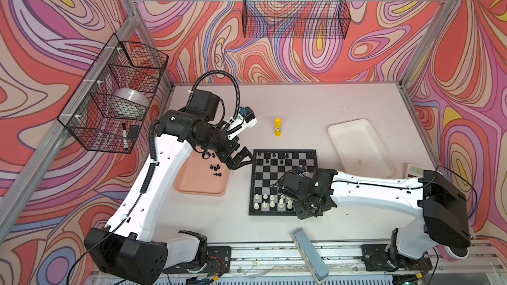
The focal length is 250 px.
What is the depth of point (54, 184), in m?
0.621
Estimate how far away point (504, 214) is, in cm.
72.9
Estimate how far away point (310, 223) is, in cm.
82.3
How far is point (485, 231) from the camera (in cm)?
80.8
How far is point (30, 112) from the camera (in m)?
0.557
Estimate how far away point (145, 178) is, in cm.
43.1
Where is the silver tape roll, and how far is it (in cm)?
(132, 95), 74.8 cm
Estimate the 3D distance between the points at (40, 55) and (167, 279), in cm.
67.2
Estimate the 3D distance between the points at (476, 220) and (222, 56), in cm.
117.0
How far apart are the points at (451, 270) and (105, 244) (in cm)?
91.1
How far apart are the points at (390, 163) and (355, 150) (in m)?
0.134
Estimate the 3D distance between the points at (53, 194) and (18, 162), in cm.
12.3
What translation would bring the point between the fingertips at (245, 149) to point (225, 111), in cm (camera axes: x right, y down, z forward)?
-3.7, -11.3, -10.1
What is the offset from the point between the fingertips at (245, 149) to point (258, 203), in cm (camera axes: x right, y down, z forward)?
3.2, 20.1, 10.5
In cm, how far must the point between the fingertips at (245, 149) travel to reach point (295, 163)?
29.4
